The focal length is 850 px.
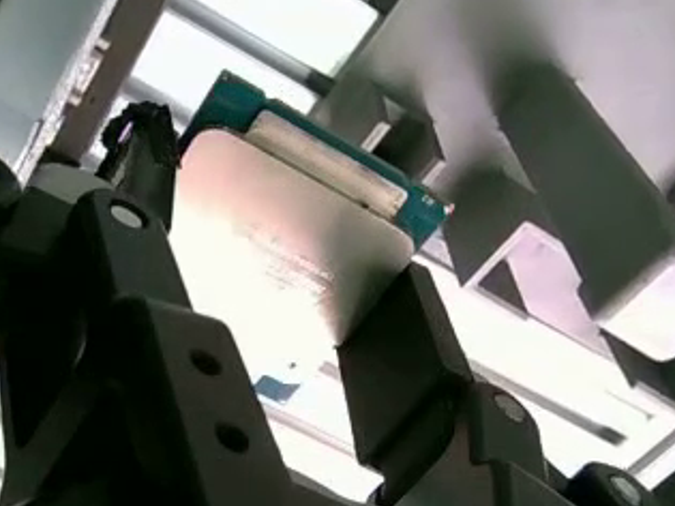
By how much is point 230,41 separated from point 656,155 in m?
0.178

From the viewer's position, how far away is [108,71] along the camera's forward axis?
31.3 centimetres

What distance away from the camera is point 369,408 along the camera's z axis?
0.142 meters

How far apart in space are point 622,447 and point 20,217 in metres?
0.416

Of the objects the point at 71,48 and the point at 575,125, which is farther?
the point at 575,125

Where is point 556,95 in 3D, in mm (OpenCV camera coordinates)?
(79, -58, 331)

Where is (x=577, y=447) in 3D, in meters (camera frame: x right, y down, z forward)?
(0.123, 0.101, 0.461)

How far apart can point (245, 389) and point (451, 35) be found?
271 mm

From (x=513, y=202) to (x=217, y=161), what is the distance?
230 mm

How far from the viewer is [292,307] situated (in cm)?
15.1

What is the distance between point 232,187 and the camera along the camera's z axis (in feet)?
0.446

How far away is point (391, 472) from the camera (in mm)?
129

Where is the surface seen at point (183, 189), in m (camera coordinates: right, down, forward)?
(-0.025, -0.010, 0.135)

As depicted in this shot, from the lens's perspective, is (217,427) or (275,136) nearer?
(217,427)

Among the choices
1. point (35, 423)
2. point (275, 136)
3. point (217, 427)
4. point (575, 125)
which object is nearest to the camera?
point (217, 427)

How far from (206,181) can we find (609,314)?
13.5 centimetres

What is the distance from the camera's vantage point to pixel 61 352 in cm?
10.1

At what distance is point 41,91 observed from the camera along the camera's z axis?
16.1 centimetres

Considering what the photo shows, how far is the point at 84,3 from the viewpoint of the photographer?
0.154m

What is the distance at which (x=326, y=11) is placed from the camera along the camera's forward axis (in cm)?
33.0

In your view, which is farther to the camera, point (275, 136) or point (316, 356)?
point (316, 356)

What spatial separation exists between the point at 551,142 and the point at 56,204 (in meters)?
0.233

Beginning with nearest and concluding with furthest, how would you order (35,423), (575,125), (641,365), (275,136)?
(35,423)
(275,136)
(575,125)
(641,365)
